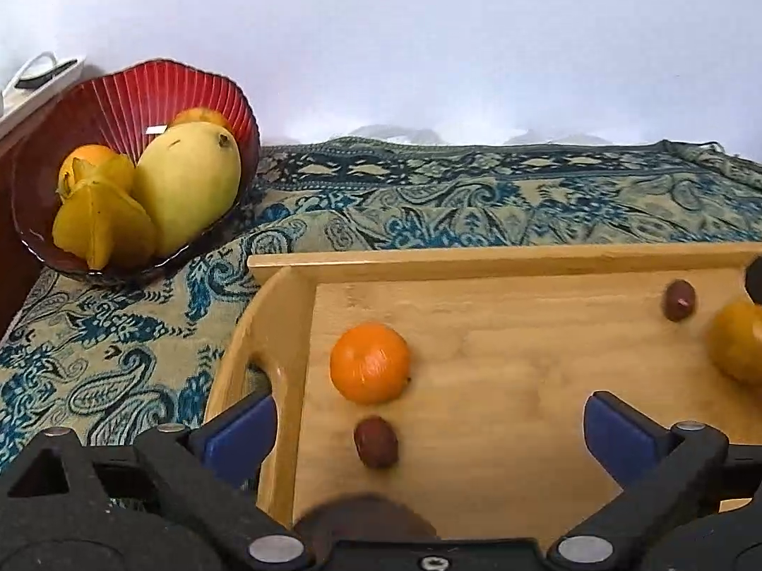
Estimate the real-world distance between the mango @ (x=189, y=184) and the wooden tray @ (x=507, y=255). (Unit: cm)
21.9

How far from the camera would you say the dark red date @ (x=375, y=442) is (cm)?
22.7

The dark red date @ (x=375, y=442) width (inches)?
0.8

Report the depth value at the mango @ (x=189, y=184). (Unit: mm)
331

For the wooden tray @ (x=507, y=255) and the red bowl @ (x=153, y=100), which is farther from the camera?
red bowl

